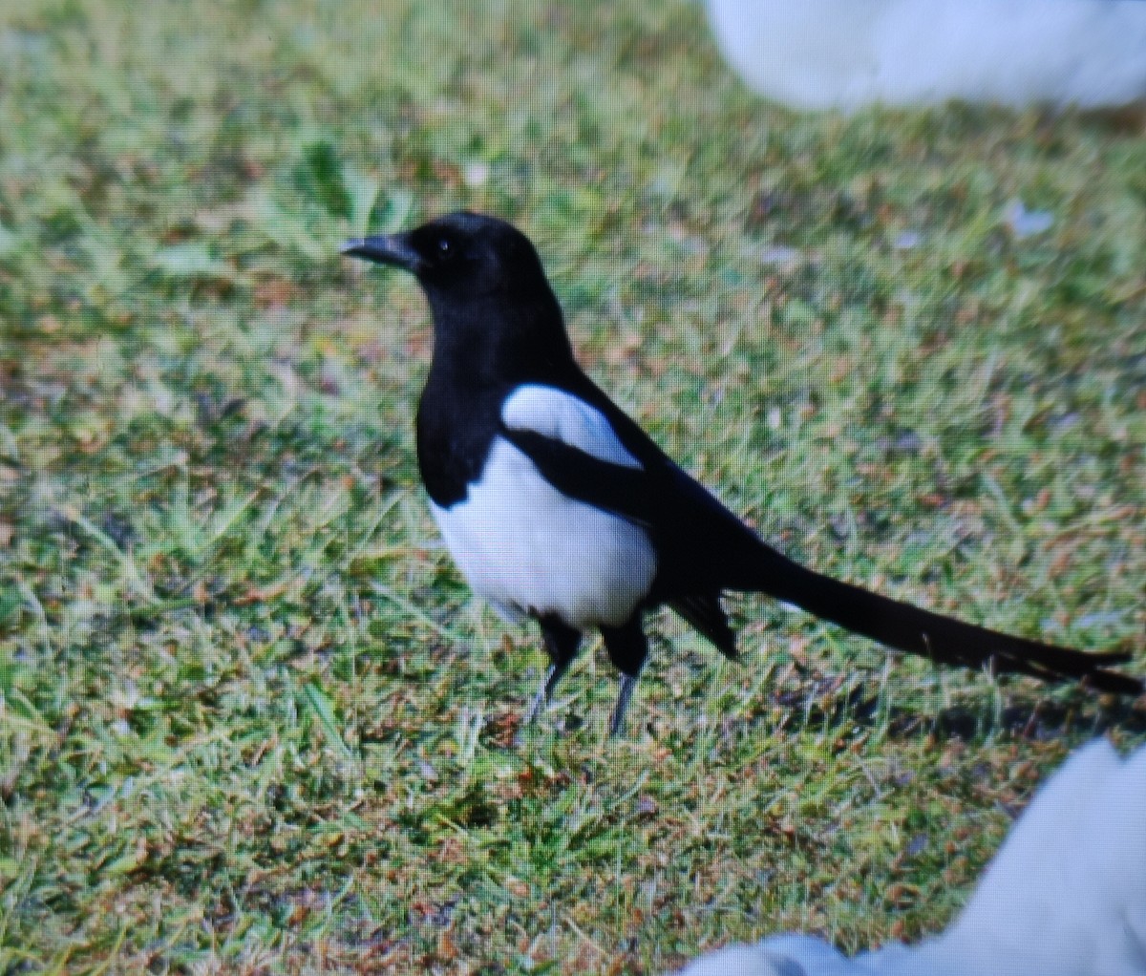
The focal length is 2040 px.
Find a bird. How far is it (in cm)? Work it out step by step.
Location: (606, 486)
Opposite edges: (343, 251), (1139, 692)
Apparent size = sqrt((1139 - 343)^2 + (692 - 251)^2) = 910 px
Real size: about 42.0 cm
Distance = focal length * real size / apparent size = 2040 * 42.0 / 910 = 94.2 cm
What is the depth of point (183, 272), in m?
1.117
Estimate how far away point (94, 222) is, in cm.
115.4
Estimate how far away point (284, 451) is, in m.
1.032
